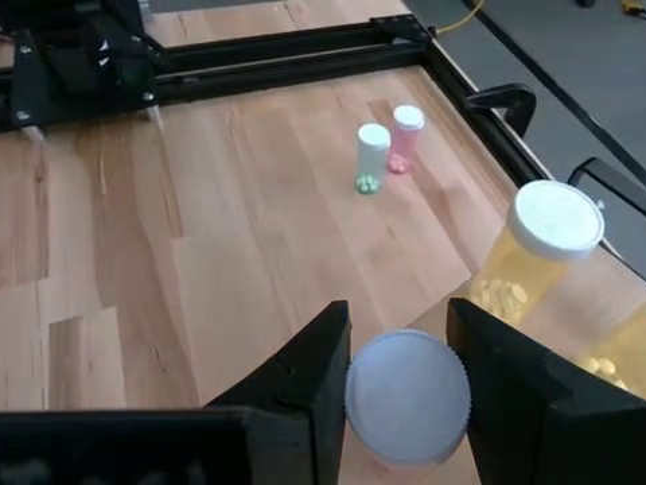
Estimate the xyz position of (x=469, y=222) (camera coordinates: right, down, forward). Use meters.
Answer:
(0.133, -0.018, 0.385)

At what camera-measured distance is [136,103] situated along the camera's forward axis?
439 mm

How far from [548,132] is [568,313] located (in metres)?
2.03

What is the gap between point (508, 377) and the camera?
0.218ft

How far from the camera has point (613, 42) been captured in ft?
7.83

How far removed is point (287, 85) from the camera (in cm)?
49.6

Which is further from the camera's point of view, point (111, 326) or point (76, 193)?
point (76, 193)

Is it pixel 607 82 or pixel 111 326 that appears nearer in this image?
pixel 111 326

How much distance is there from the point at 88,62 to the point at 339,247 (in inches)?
11.38

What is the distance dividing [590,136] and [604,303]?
2.10m

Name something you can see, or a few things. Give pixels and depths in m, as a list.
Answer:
- green bottle (370, 159): 0.365 m
- pink bottle (404, 139): 0.394 m
- white-capped bottle (407, 394): 0.086 m

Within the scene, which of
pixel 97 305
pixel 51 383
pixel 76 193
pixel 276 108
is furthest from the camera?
pixel 276 108

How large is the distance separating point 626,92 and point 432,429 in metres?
2.65

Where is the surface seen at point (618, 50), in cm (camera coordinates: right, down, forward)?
(170.0, -110.7, 233.8)

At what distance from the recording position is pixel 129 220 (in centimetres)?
38.2

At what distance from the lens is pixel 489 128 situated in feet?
1.45

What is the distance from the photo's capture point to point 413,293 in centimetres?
34.3

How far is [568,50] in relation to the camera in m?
2.31
